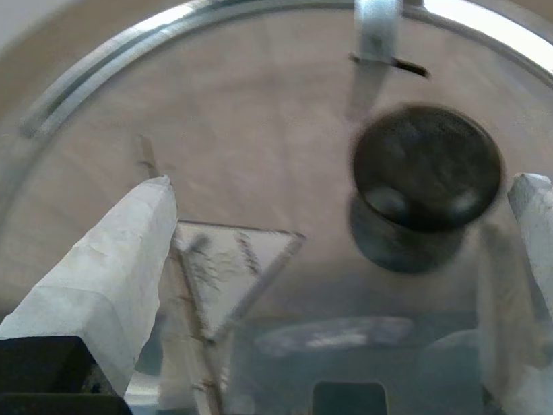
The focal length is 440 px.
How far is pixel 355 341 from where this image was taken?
12.7 centimetres

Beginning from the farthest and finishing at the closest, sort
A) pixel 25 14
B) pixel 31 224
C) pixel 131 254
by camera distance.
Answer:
pixel 25 14 → pixel 31 224 → pixel 131 254

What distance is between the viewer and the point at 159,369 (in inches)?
5.07

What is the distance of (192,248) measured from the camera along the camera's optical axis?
0.14 m

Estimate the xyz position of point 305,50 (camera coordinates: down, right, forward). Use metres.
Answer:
(-0.064, 0.012, 0.179)

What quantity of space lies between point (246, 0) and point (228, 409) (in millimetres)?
160

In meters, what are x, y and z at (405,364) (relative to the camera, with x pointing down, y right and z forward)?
(0.045, 0.037, 0.123)

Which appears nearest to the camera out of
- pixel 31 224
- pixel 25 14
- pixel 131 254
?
pixel 131 254

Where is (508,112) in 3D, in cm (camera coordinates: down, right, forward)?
(-3.5, 8.6, 15.7)

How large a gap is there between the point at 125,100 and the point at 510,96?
0.488ft

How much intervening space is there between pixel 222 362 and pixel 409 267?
0.06m

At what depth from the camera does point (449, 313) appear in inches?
5.05

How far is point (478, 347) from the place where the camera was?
0.402ft

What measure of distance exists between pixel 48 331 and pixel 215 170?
0.08 m

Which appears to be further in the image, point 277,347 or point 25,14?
point 25,14

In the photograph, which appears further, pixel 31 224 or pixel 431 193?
pixel 31 224

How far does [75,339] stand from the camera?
0.277 ft

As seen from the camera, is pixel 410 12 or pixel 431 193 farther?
pixel 410 12

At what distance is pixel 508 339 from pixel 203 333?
0.09m

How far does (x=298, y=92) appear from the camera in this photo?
0.17 meters

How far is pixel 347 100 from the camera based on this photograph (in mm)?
167

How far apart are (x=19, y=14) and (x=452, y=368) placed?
22.8cm

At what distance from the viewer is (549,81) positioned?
6.33 inches
